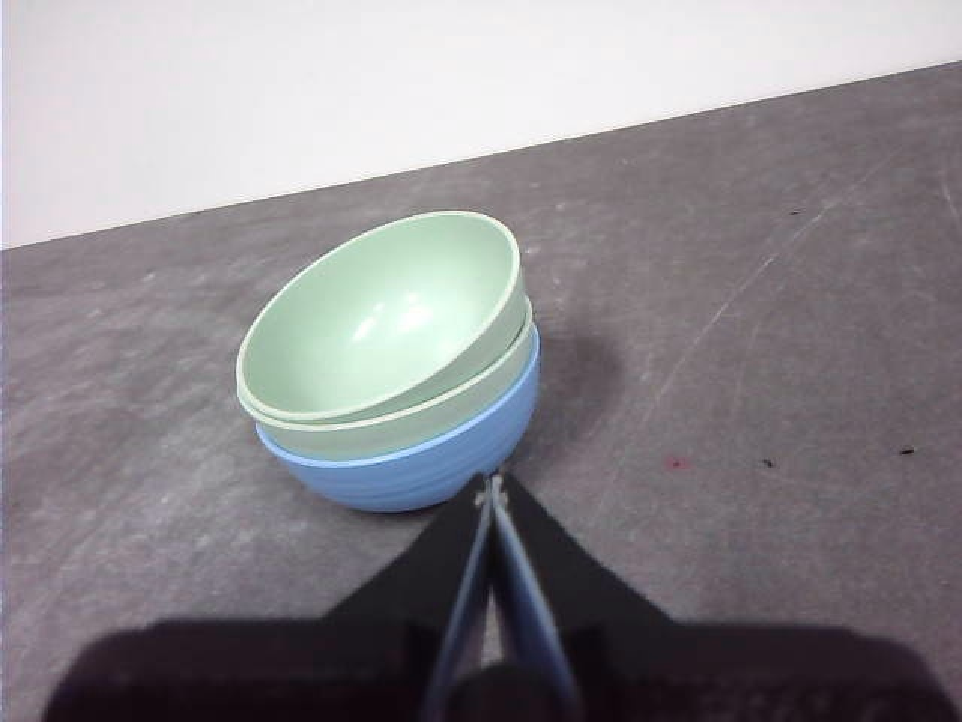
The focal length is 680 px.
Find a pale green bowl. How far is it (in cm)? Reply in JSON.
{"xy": [396, 316], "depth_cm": 36.0}
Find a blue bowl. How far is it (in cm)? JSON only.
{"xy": [415, 477], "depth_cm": 27.2}
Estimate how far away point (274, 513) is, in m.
0.336
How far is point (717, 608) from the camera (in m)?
0.238
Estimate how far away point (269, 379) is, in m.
0.314
